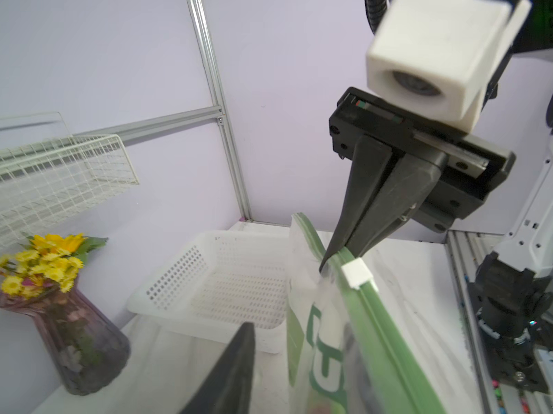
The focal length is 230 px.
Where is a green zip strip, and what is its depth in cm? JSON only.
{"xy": [405, 393], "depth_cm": 6.0}
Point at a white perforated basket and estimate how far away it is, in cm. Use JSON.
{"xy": [218, 286], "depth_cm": 61.6}
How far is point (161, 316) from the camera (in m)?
0.423
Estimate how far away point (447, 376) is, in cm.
38.5
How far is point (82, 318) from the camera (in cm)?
40.0
